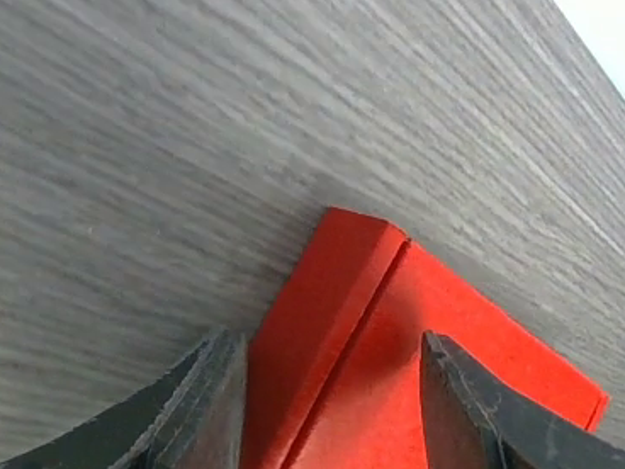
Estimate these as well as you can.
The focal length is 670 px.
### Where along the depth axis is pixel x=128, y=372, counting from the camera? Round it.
Roughly 14 cm

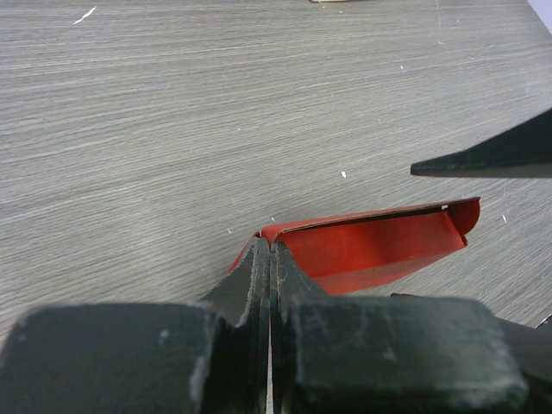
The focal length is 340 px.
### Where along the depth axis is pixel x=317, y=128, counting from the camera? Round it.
Roughly 30 cm

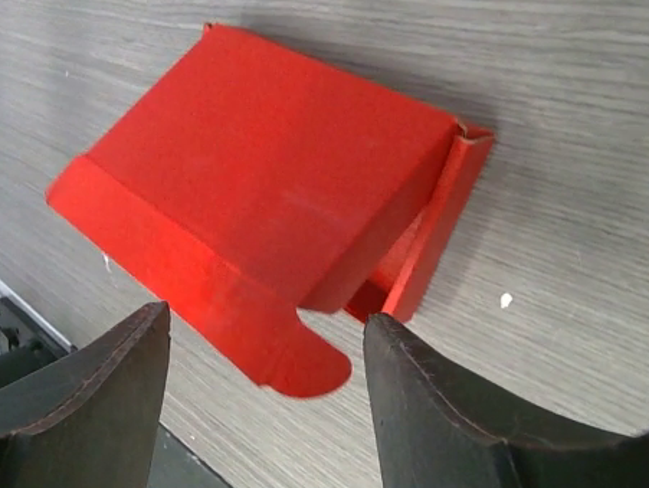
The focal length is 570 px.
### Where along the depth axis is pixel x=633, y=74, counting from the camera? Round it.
Roughly 17 cm

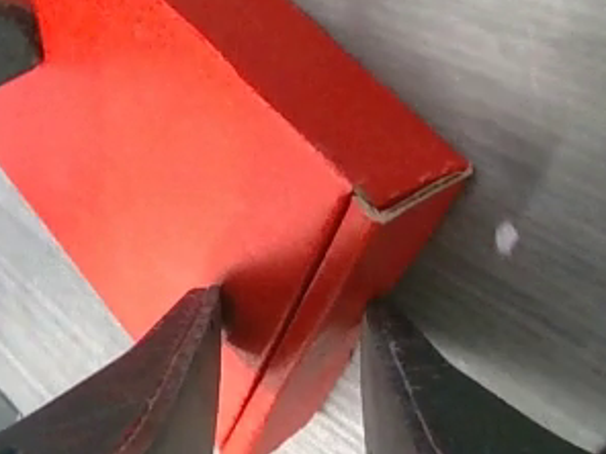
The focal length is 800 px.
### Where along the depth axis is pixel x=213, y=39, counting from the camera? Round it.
Roughly 13 cm

